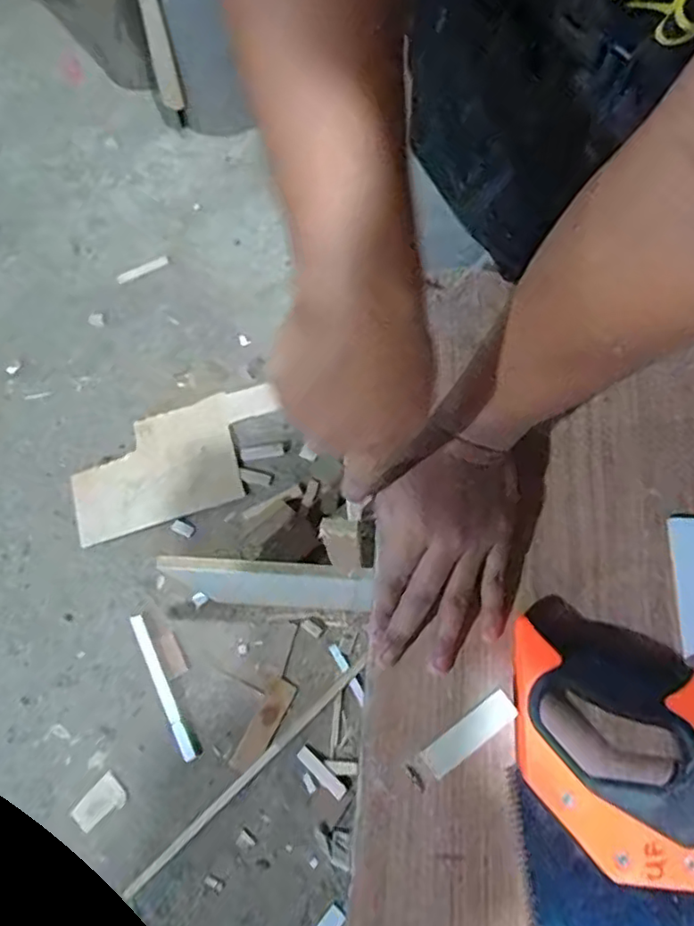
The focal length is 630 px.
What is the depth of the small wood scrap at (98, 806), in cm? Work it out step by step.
Edge pixels: (121, 783), (77, 826)
Real size ≈ 10.6 cm
Apparent size = sqrt((121 - 77)^2 + (826 - 783)^2) = 62 px
Distance = focal length * real size / apparent size = 630 * 10.6 / 62 = 107.7 cm
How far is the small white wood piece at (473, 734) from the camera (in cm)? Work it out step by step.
Edge pixels: (423, 772), (512, 701)
Real size ≈ 7.3 cm
Apparent size = sqrt((512 - 423)^2 + (772 - 701)^2) = 114 px
Distance = focal length * real size / apparent size = 630 * 7.3 / 114 = 40.3 cm
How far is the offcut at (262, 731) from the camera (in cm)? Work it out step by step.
Edge pixels: (288, 680), (238, 772)
Real size ≈ 18.5 cm
Apparent size = sqrt((288 - 238)^2 + (772 - 680)^2) = 105 px
Distance = focal length * real size / apparent size = 630 * 18.5 / 105 = 111.0 cm
